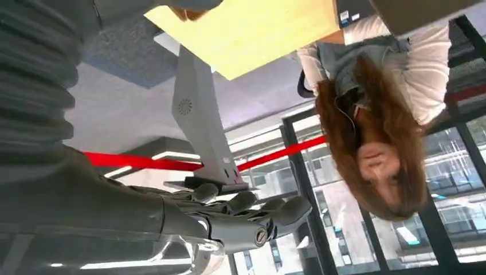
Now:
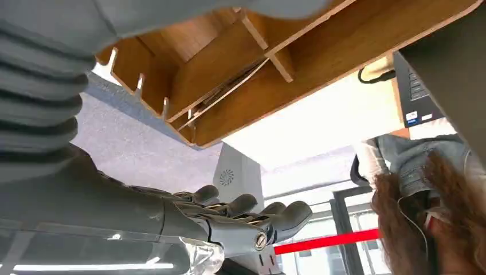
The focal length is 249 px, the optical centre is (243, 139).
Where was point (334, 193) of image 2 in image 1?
[283, 119]
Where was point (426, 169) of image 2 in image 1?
[355, 71]
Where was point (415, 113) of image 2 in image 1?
[346, 13]
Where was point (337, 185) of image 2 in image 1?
[285, 112]
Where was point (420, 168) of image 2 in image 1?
[351, 71]
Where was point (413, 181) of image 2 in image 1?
[346, 82]
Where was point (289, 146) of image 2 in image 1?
[246, 53]
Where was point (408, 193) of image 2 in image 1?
[343, 92]
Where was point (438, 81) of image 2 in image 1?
out of view
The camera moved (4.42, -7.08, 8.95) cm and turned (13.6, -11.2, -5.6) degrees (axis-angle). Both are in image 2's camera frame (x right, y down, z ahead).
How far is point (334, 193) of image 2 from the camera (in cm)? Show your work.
In image 1: (283, 119)
Lens distortion: small
Without the rotation = (283, 119) rotated by (-13.6, 11.2, 5.6) degrees = (335, 186)
Parallax in y = 186 - 193 = -7 px, too small to triangulate
Estimated depth ≈ 353.6 cm
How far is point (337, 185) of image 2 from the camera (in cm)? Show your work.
In image 1: (285, 112)
Lens distortion: small
Without the rotation = (285, 112) rotated by (-13.6, 11.2, 5.6) degrees = (338, 179)
Parallax in y = 179 - 185 = -6 px, too small to triangulate
Estimated depth ≈ 340.0 cm
